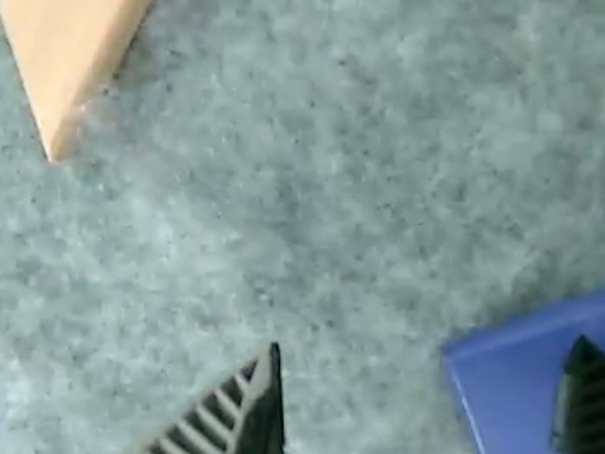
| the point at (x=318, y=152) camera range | 5.1 in |
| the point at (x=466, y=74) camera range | 4.8 in |
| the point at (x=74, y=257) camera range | 5.5 in |
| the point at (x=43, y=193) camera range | 5.4 in |
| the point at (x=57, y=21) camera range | 4.8 in |
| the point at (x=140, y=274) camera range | 5.4 in |
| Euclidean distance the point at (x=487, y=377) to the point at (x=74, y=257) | 2.9 in |
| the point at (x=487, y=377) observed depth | 4.9 in |
